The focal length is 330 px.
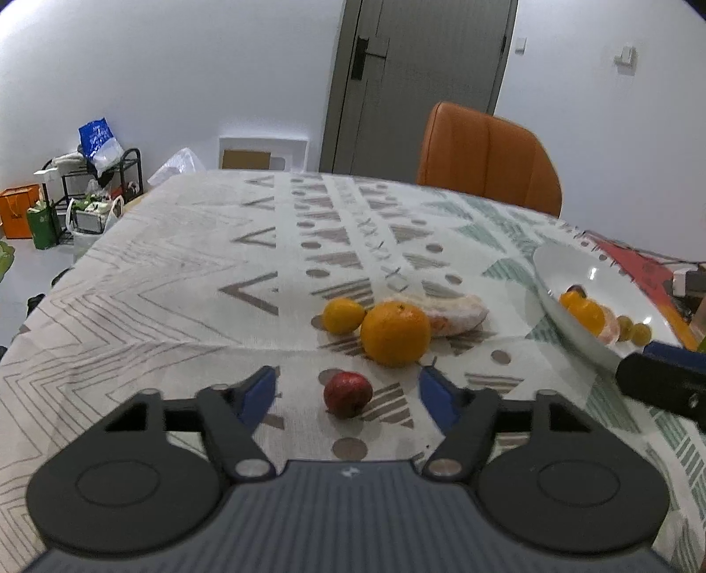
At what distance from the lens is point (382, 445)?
0.155 m

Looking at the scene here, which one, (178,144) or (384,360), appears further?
(178,144)

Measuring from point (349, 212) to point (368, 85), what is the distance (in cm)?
137.6

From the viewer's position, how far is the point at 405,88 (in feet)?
4.588

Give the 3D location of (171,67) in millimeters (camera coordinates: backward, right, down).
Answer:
(-1149, -885, -1124)

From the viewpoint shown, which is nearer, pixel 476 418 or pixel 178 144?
pixel 476 418

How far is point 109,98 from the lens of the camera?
3.760ft

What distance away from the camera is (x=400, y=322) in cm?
18.8

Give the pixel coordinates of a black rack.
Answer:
(67, 192)

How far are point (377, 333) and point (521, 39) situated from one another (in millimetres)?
1842

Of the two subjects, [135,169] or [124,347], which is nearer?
[124,347]

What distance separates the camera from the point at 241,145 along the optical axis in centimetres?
145.4

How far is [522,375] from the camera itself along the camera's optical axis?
208 millimetres

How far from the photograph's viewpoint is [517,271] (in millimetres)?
322

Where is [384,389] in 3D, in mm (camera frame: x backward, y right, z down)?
(-186, 20, 56)

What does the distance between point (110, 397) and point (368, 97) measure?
1.655 m

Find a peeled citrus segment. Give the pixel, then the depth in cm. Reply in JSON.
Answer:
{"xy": [457, 312], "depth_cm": 22.5}

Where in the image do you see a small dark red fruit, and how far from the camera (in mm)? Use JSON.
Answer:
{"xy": [347, 393], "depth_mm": 159}

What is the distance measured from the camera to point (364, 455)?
0.149m

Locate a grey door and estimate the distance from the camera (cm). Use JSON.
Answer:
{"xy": [419, 79], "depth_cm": 137.2}

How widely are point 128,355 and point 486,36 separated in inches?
76.78
